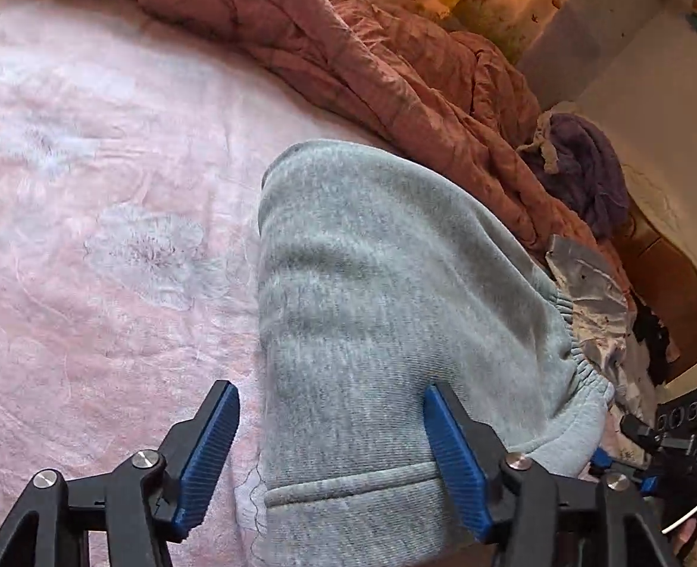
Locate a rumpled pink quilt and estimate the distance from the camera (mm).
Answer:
(331, 33), 428 mm

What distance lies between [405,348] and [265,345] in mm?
56

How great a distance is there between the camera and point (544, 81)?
140.9 centimetres

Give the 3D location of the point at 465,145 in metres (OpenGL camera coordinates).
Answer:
(0.196, 0.228, -0.555)

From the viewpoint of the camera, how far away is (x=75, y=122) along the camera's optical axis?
189mm

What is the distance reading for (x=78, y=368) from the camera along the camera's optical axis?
0.391 feet

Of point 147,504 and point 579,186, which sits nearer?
point 147,504

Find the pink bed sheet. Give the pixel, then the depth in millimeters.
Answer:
[33,229], 134 millimeters

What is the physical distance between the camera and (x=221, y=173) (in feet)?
0.836

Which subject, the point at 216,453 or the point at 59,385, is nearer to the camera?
the point at 216,453

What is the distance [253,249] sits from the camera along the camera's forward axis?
22.1 cm

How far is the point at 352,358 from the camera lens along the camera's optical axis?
12.5 centimetres

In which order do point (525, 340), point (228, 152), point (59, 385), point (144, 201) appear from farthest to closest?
1. point (228, 152)
2. point (525, 340)
3. point (144, 201)
4. point (59, 385)

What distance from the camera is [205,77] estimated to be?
0.343 meters

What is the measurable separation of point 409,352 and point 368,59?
0.475 metres

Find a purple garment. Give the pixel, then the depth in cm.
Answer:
(587,164), 80.5 cm

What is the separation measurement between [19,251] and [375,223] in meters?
0.177

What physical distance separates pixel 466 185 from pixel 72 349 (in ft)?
1.918

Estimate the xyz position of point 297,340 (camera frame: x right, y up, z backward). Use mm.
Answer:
(-19, -21, -133)

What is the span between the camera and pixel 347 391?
117mm
